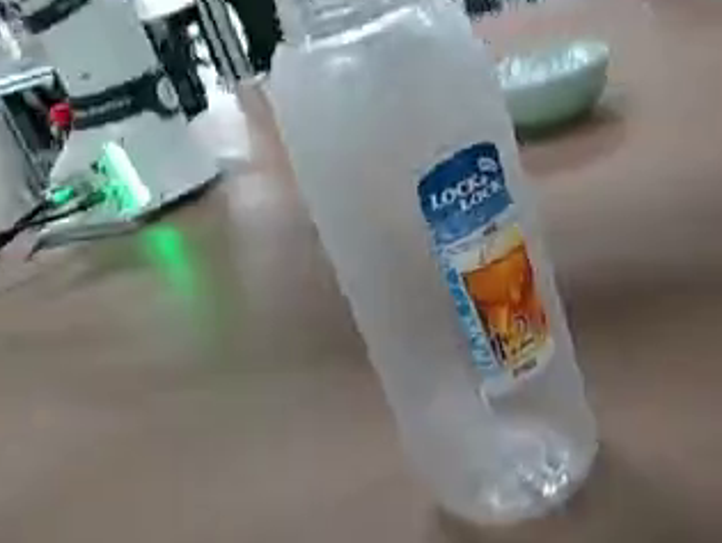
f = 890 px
In this picture, how far from the camera is pixel (594, 99)? Roughly is fine. Say it as you would aloud.
Answer: Eighty-eight centimetres
Distance from camera to pixel (310, 518) minus distance to pixel (317, 138): what is it? Roughly is fine. Say it as you would aloud.
Answer: Twelve centimetres
Compared with pixel (136, 408), is pixel (388, 335) closer to the camera?
Answer: Yes
Find the depth of pixel (239, 461). Roughly is fine. Say it as you would aloud.
Answer: Fifty-four centimetres
Please tell me the depth of pixel (76, 276) as seen from the camera. Roughly is fine. Say it as you would aloud.
Answer: Ninety-nine centimetres
